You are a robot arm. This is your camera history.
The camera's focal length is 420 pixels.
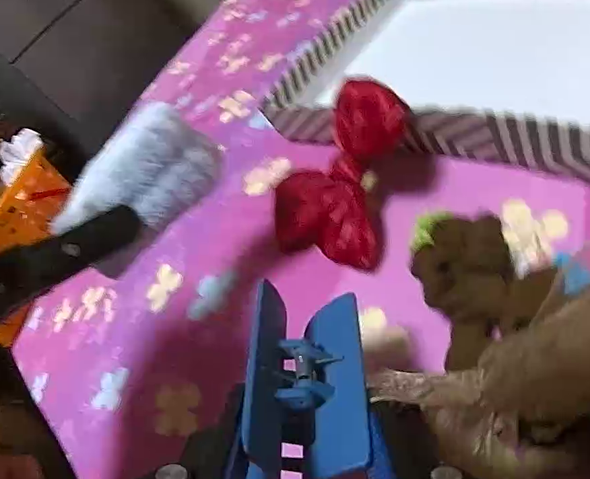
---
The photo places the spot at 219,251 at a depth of 290 mm.
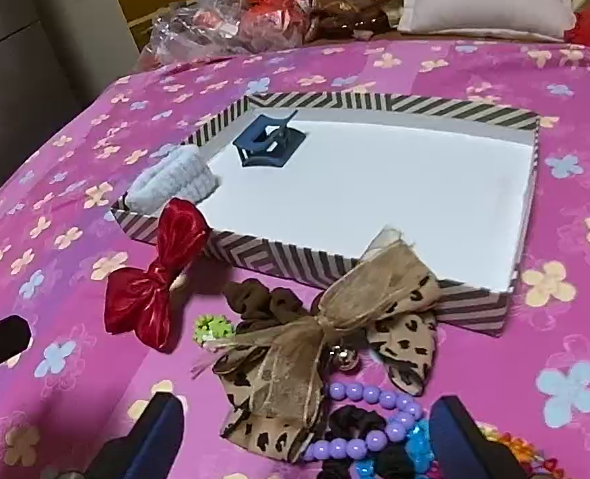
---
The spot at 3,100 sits 1084 mm from the camera.
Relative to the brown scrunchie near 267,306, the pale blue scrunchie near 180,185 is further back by 131 mm.
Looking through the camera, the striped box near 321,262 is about 241 mm away.
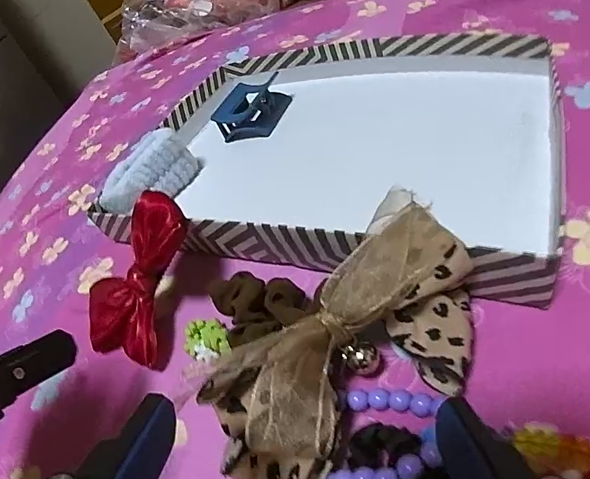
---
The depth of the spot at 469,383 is 151 mm.
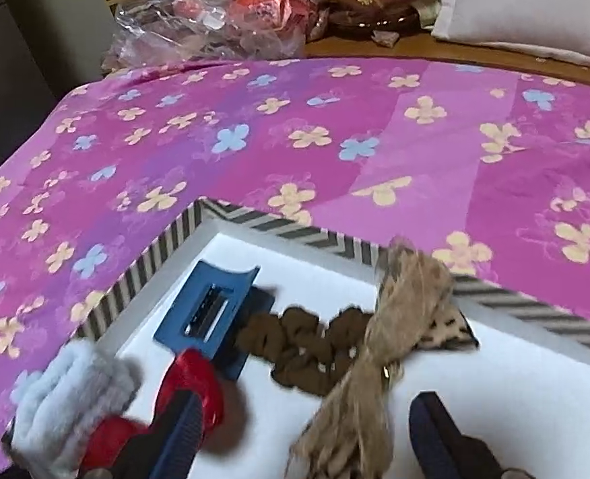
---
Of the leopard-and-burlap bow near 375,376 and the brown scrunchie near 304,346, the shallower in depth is the leopard-and-burlap bow.
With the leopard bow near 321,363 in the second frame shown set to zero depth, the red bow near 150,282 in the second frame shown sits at 77 mm.
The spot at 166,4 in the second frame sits 1250 mm from the camera.
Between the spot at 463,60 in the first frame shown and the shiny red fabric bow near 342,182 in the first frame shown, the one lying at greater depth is the spot at 463,60 in the first frame shown.
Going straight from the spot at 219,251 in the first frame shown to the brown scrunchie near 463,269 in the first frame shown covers 189 mm.
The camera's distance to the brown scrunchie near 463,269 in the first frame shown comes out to 139 mm.
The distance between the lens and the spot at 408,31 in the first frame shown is 332 mm.
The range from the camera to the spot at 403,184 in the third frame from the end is 330 mm.
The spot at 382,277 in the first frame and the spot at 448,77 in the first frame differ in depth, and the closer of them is the spot at 382,277 in the first frame.
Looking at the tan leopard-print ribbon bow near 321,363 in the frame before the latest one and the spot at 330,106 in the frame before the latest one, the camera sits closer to the tan leopard-print ribbon bow near 321,363 in the frame before the latest one.
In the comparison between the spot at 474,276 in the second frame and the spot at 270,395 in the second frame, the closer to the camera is the spot at 270,395 in the second frame.
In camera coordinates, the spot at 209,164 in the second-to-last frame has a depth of 354 mm.
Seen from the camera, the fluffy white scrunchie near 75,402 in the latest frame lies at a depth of 198 mm.
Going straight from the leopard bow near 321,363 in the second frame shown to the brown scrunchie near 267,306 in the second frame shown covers 54 mm.
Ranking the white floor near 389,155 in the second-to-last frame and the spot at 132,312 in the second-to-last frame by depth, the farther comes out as the white floor near 389,155 in the second-to-last frame.
